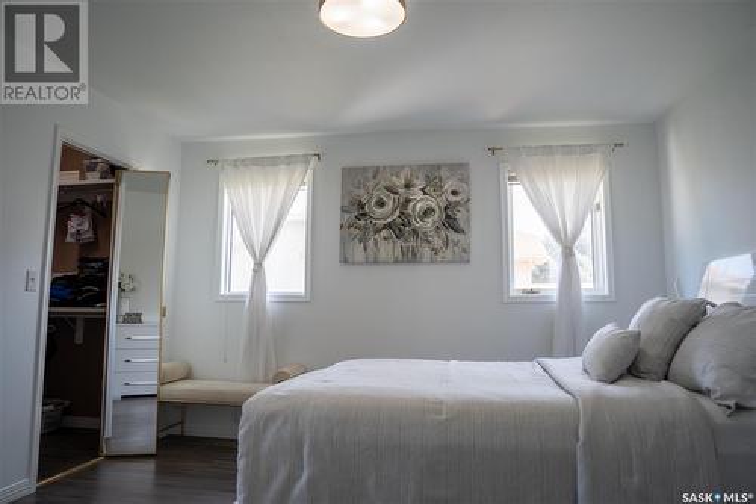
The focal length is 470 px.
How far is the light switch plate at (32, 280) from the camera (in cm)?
285.4
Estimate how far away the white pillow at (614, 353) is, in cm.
201.6
